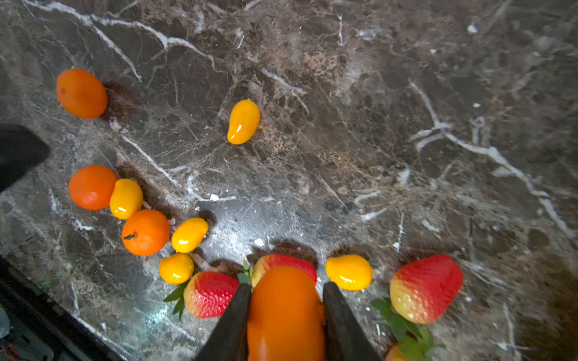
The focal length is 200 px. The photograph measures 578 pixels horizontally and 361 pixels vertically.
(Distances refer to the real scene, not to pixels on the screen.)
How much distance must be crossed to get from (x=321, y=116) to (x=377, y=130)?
0.167 feet

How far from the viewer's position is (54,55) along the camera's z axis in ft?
0.76

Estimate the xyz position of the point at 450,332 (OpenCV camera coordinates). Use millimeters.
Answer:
(146, 130, 182)

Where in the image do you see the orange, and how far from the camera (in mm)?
(286,312), 76 mm

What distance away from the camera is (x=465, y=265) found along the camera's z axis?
6.92 inches

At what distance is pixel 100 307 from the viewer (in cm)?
24.8

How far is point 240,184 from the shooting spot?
206 mm

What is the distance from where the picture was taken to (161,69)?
0.21 metres

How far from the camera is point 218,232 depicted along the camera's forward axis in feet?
0.70

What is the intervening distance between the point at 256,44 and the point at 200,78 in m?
0.07

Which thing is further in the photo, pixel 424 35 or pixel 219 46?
pixel 219 46

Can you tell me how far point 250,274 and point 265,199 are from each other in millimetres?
65

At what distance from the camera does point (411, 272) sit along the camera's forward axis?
0.536 feet

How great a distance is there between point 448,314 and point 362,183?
0.13 metres

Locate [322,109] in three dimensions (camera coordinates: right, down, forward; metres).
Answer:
(0.031, -0.060, 0.187)

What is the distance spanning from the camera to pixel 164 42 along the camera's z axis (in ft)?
0.69

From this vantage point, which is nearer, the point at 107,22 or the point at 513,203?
the point at 513,203
